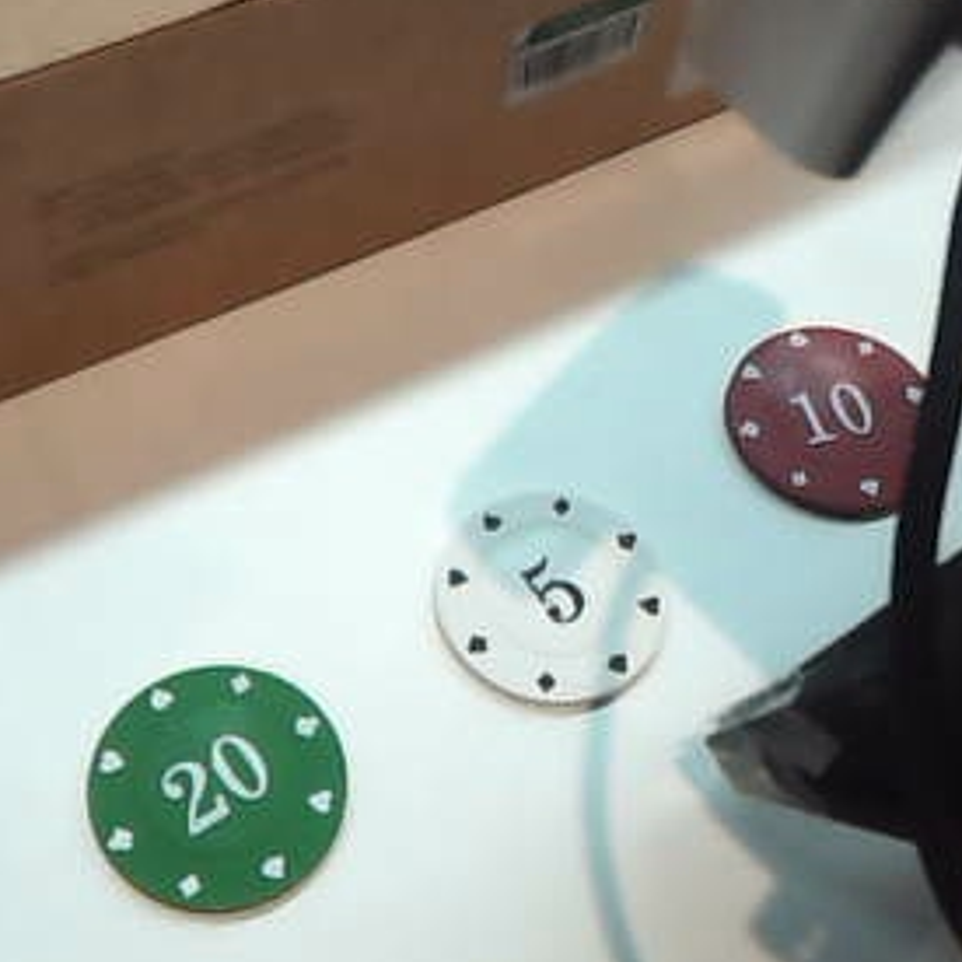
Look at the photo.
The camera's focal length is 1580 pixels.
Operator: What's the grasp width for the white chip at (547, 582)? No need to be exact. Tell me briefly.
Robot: About 38 mm across.
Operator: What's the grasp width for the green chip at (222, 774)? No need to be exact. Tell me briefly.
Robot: About 38 mm across.
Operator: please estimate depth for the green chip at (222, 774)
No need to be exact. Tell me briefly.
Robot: Around 238 mm.
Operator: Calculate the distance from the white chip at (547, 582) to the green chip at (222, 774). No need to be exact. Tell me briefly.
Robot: Just about 62 mm.
